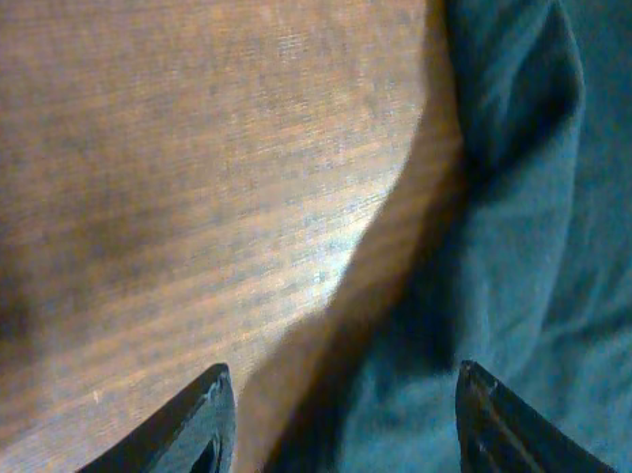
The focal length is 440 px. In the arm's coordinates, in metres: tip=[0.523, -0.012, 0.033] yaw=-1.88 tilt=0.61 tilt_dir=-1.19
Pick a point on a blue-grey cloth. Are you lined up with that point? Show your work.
Blue-grey cloth: at (598, 283)
Going straight down, the gripper lands at: (278, 332)
Error right in the picture: about 0.161 m
Error up in the picture: about 0.000 m
Picture right, in the arm's axes = (cos(yaw), sin(yaw)) = (cos(-1.88), sin(-1.88)) = (-0.304, -0.953)
Picture up, in the arm's axes = (-sin(yaw), cos(yaw)) = (0.953, -0.304)
Move = error right * picture right + error up * picture up = 0.161 * (-0.304, -0.953) + 0.000 * (0.953, -0.304) = (-0.049, -0.153) m
New position = tip + move = (0.523, -0.012) + (-0.049, -0.153) = (0.474, -0.165) m
Distance to move = sqrt((-0.049)^2 + (-0.153)^2) = 0.161 m
Lined up (within 0.02 m)? 0.161 >= 0.02, so no
